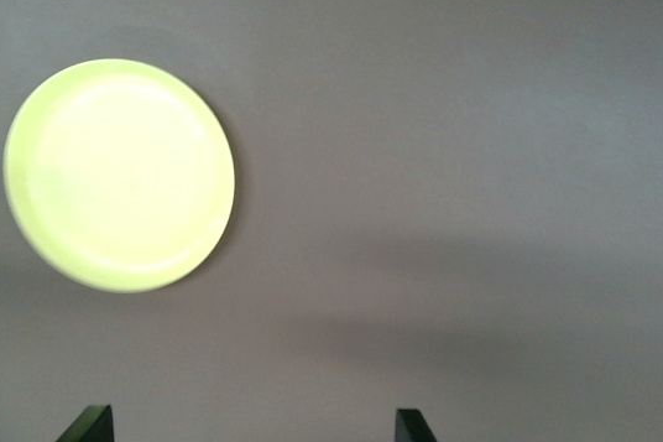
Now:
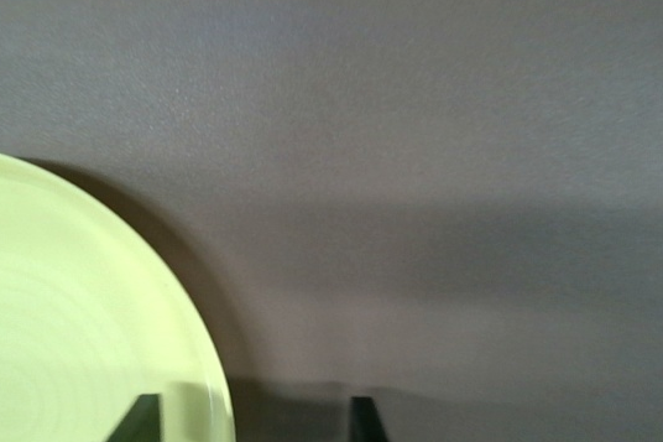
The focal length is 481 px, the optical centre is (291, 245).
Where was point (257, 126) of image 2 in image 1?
[245, 64]
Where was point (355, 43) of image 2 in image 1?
[284, 34]
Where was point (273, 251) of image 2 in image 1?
[250, 114]
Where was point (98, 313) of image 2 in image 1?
[178, 136]
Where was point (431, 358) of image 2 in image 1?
[310, 160]
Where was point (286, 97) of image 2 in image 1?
[257, 53]
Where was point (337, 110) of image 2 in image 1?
[276, 59]
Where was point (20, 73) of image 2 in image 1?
[150, 35]
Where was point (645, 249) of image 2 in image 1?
[388, 119]
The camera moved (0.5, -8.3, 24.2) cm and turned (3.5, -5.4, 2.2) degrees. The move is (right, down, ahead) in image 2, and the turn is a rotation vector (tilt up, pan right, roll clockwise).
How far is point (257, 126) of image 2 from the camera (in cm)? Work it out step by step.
Match in image 1: (245, 64)
Lens distortion: small
Without the rotation = (245, 64) rotated by (-3.5, 5.4, -2.2) degrees = (285, 99)
Disparity in x = 285 − 257 = 28 px
Pixels from centre = 285 − 291 = -6 px
Depth = (focal length × move right − pixels from centre × move ahead) ÷ disparity = (481 × 0.5 − (-6) × 24.2) ÷ 28 = (240.5 − (-145.2)) ÷ 28 = 385.7 ÷ 28 = 13.8 cm
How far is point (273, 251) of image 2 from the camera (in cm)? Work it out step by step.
Match in image 1: (250, 114)
Lens distortion: small
Without the rotation = (250, 114) rotated by (-3.5, 5.4, -2.2) degrees = (291, 146)
Disparity in y = 146 − 251 = -105 px
Pixels from centre = 146 − 245 = -99 px
Depth = (focal length × move down − pixels from centre × move ahead) ÷ disparity = (481 × (-8.3) − (-99) × 24.2) ÷ (-105) = (-3992.3 − (-2395.8)) ÷ (-105) = -1596.5 ÷ (-105) = 15.2 cm
